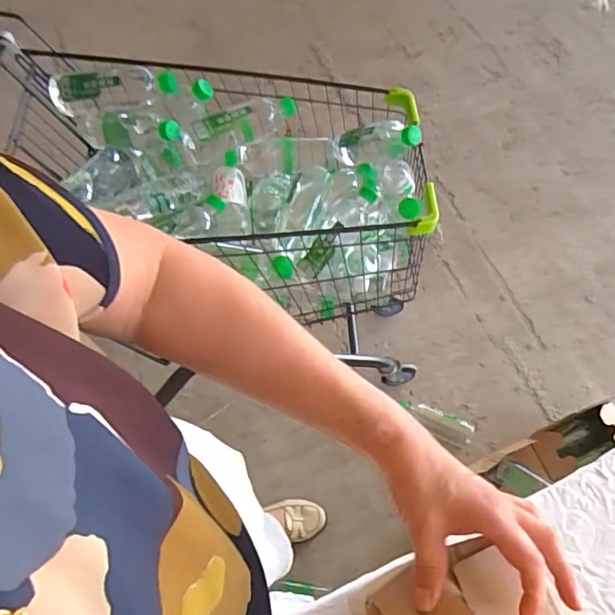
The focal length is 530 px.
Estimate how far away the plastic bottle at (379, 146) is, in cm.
94.6
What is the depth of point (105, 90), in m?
0.851
